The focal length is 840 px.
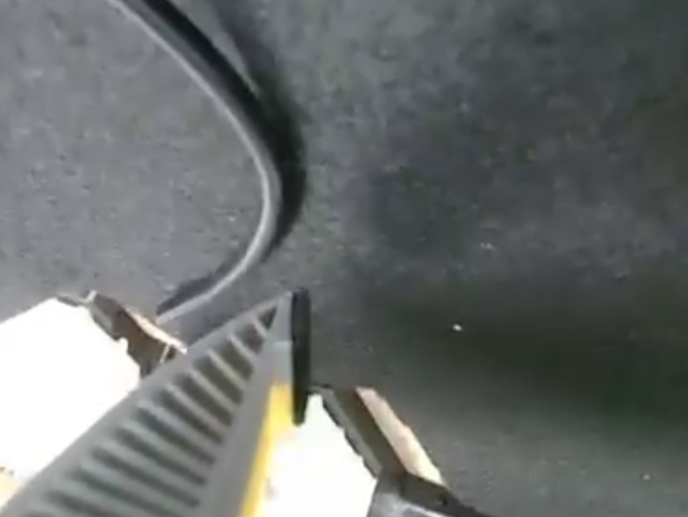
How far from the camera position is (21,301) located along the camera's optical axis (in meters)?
0.189

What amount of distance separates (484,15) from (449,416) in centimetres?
10.6

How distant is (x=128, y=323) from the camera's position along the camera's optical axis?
199mm

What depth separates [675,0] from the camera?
0.276ft

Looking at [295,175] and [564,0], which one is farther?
[295,175]

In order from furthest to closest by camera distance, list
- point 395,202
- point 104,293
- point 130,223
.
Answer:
point 104,293
point 130,223
point 395,202

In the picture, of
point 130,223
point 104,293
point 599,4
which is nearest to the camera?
point 599,4

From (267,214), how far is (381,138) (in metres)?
0.026

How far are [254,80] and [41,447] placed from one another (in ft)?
0.478

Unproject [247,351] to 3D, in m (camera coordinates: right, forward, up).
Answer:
(-0.013, 0.111, -0.012)

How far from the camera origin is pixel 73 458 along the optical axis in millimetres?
92

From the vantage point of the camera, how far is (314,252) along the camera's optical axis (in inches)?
5.57

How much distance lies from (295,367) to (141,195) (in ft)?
0.159

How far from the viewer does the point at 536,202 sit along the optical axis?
11.5cm

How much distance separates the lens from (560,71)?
9.5cm

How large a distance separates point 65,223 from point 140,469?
0.079 m

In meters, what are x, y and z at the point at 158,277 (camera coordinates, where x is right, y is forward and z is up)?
(-0.036, 0.164, -0.004)

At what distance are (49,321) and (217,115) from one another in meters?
0.093

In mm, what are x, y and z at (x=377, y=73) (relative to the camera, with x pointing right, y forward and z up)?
(4, 104, 23)

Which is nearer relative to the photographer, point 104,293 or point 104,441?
point 104,441

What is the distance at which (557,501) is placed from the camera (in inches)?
7.91

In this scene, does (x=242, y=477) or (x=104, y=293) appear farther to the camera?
(x=104, y=293)

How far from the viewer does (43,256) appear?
171mm
